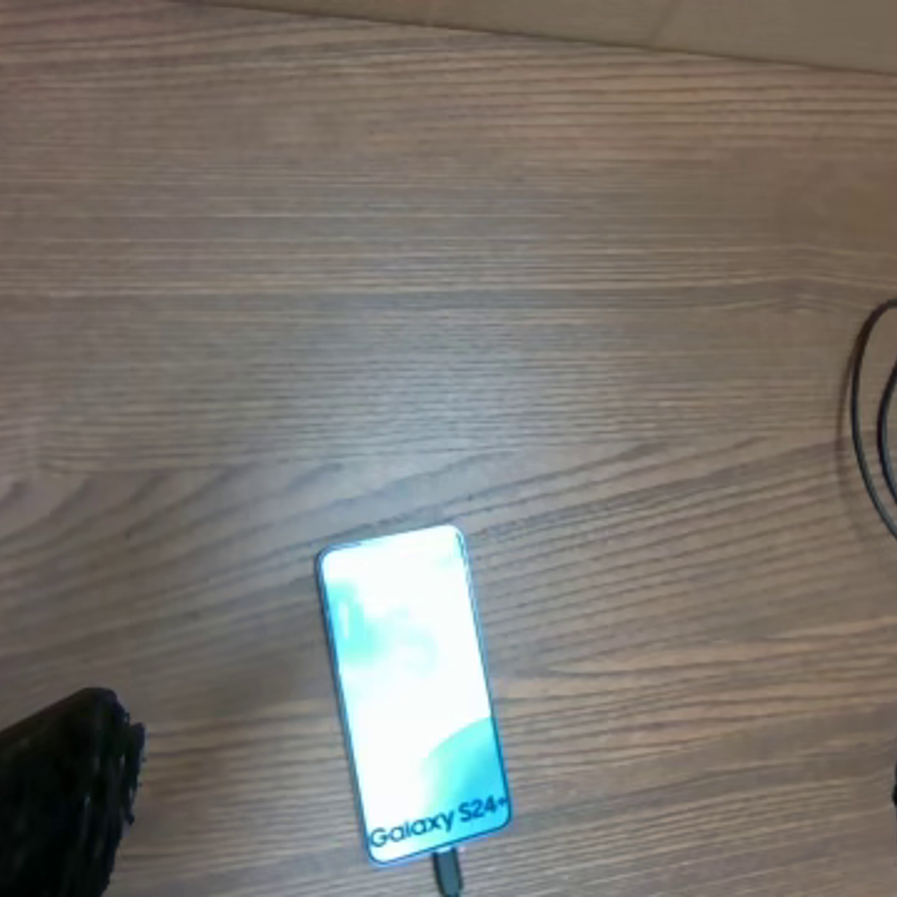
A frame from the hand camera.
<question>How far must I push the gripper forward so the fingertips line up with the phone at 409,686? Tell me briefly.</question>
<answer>About 245 mm along the axis.</answer>
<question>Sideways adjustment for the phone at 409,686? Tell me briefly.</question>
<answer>About 61 mm left.</answer>
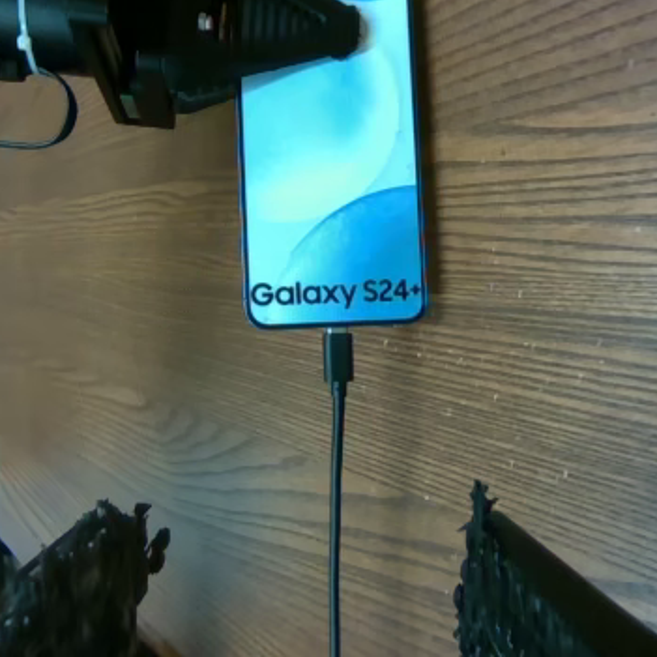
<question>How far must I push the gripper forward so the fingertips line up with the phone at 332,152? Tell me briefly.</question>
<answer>About 180 mm along the axis.</answer>
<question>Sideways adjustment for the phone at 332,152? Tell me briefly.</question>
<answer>About 7 mm right.</answer>
